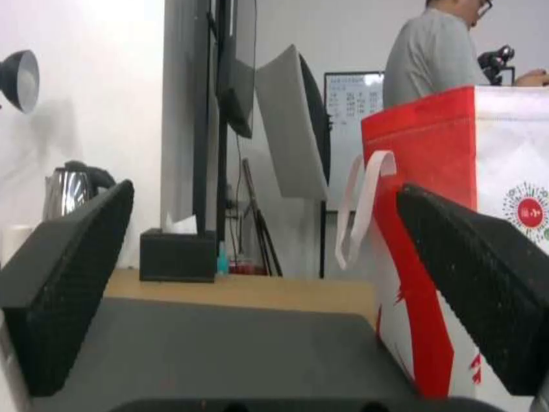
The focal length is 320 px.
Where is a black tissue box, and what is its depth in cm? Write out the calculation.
Location: (171, 257)
Endpoints: (140, 254), (215, 256)
Size in the image = √((215 - 140)² + (256 - 254)²) = 75 px
Physical size ≈ 20.0 cm
Depth = focal length × physical size / size in the image = 320 × 20.0 / 75 = 85.3 cm
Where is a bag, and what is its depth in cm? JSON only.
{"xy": [470, 144], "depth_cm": 31.7}
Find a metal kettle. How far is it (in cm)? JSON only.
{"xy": [74, 183], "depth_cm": 85.6}
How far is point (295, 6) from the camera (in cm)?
320.9
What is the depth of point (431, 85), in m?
1.066
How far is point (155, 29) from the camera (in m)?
0.953
